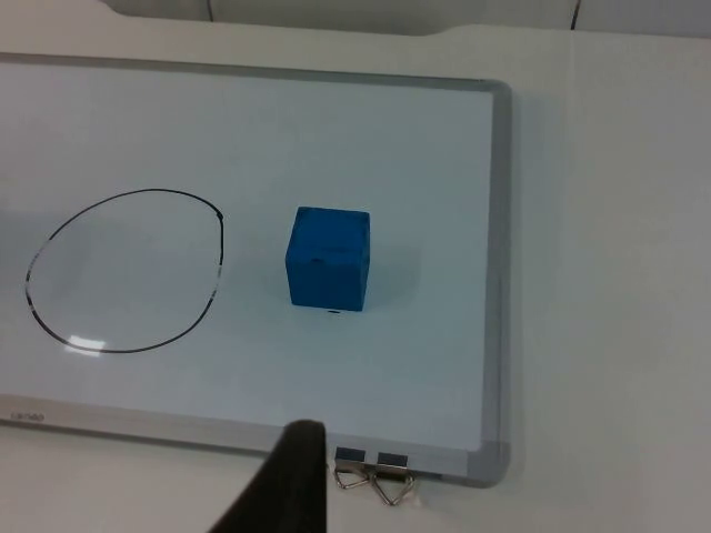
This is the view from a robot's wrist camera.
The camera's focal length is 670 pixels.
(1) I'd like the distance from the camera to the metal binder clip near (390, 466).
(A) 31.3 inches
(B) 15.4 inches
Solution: B
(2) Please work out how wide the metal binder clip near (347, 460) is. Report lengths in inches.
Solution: 0.7 inches.
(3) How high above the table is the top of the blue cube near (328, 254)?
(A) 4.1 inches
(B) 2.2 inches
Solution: B
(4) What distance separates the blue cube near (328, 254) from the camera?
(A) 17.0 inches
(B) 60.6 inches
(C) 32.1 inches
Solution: A
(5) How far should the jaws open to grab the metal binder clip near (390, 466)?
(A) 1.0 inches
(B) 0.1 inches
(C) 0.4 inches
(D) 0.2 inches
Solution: A
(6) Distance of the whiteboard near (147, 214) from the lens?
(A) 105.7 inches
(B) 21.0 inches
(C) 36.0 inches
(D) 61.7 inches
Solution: B
